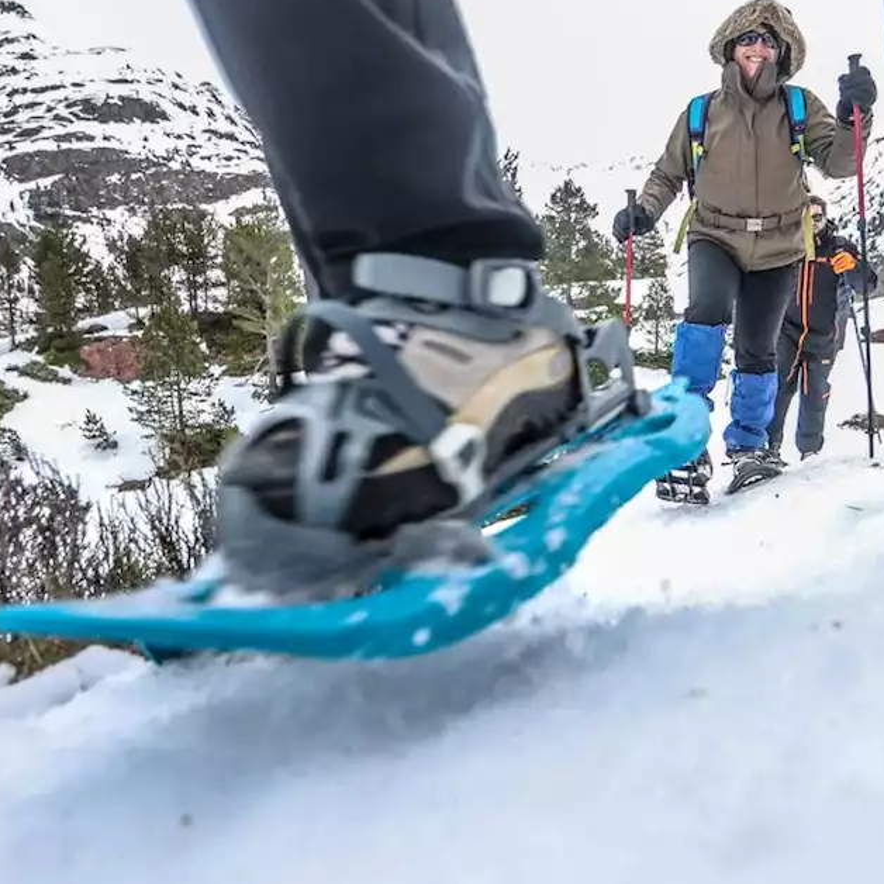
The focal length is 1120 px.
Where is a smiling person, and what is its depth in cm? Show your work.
Pixel: (743, 217)
Edge pixels: (701, 499), (773, 2)
Span in pixels = sqrt((773 - 701)^2 + (499 - 2)^2) = 502 px
Actual span: about 154.1 cm
Distance = focal length * actual span / span in pixels = 1120 * 154.1 / 502 = 343.8 cm
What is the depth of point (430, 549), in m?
1.221
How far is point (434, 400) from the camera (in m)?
1.261
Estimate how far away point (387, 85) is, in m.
1.319
